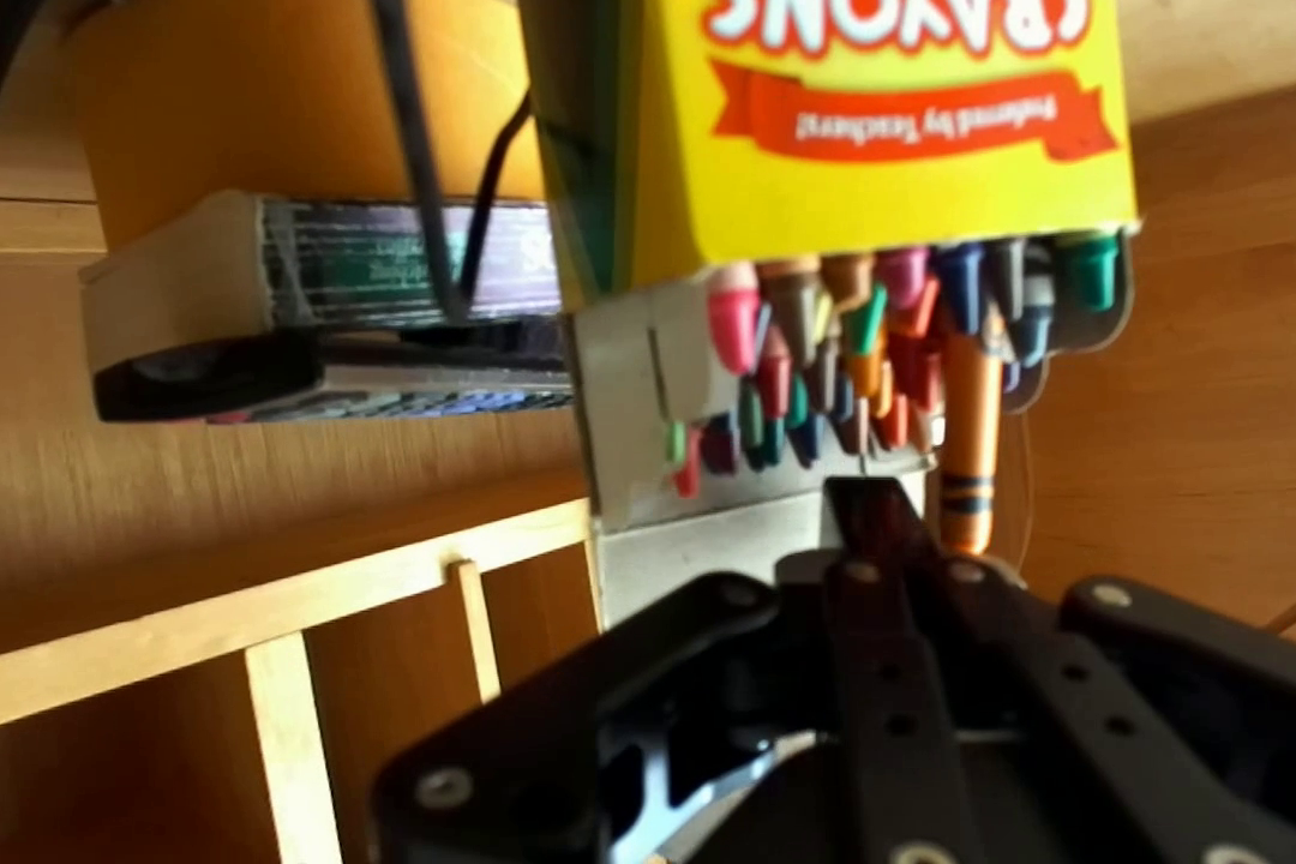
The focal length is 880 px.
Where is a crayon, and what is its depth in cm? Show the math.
Position in the image: (731, 283)
Edge pixels: (733, 265), (733, 373)
Size in the image = 373 - 265 = 108 px
Actual size ≈ 1.3 cm
Distance = focal length * actual size / size in the image = 880 * 1.3 / 108 = 10.6 cm
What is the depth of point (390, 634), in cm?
35.2
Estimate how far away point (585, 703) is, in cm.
9.8
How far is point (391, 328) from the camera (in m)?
0.179
